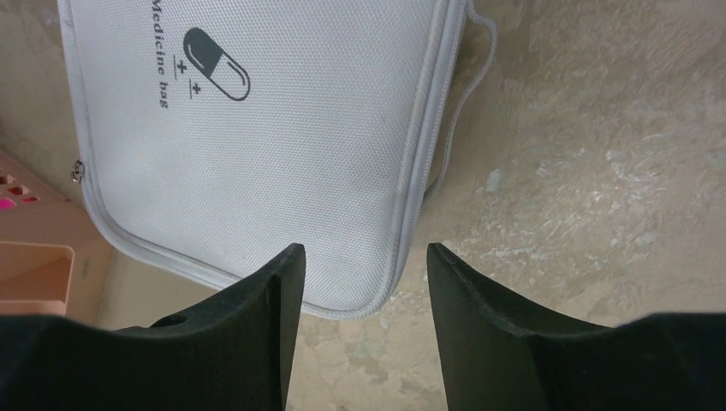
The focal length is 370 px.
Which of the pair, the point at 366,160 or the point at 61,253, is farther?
the point at 61,253

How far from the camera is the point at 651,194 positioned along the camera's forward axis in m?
0.220

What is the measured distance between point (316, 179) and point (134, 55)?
0.119m

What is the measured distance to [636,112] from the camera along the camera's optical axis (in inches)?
8.25

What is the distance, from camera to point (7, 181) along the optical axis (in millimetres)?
394

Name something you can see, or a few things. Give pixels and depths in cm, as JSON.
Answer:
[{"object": "medicine kit", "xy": [282, 163], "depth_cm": 18.1}]

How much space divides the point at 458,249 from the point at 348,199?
125 millimetres

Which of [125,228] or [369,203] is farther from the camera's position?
[125,228]

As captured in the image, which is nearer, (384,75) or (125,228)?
(384,75)

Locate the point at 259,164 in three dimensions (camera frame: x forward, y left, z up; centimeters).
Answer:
(18.6, 5.5, 2.3)

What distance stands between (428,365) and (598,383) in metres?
0.291

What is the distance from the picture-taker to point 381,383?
0.337 m

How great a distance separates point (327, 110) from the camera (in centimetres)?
16.4

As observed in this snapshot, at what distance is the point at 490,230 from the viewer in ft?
0.851

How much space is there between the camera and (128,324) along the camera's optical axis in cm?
44.1

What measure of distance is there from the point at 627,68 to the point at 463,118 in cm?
9.3

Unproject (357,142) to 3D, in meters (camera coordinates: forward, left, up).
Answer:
(0.165, 0.006, 0.031)

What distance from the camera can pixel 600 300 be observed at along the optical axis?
24.9 centimetres
